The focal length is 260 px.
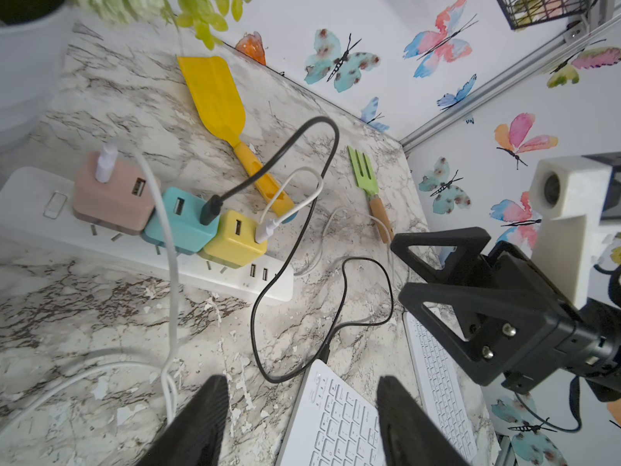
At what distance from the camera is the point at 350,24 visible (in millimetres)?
431

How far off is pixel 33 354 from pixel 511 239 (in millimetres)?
817

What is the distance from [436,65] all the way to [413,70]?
0.051 m

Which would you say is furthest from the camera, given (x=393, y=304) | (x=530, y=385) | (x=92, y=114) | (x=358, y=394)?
(x=393, y=304)

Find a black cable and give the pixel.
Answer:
[261, 297]

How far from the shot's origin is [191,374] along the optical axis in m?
0.210

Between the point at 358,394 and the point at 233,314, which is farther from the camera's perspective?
the point at 358,394

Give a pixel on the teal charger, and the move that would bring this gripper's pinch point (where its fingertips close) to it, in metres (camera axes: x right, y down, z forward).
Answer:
(183,225), offset (-0.083, -0.056, 0.079)

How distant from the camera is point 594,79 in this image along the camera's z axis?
55.6cm

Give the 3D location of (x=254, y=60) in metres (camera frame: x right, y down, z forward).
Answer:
(-0.095, -0.271, 0.442)

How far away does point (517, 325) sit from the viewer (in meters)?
0.145

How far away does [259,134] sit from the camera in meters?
0.361

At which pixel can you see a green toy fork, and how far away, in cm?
(366, 173), 53.7 cm

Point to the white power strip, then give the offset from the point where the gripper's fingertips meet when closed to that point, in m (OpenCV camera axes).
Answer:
[150,246], offset (-0.119, -0.042, 0.100)

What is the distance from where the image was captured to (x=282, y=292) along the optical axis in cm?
26.7

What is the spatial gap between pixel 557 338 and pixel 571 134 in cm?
65.4

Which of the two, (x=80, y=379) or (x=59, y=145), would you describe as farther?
(x=59, y=145)

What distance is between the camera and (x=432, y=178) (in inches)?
30.16

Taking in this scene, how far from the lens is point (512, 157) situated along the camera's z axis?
64.6 centimetres

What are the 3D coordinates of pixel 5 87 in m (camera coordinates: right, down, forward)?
(-0.145, -0.065, 0.119)

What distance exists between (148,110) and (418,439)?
1.033 feet
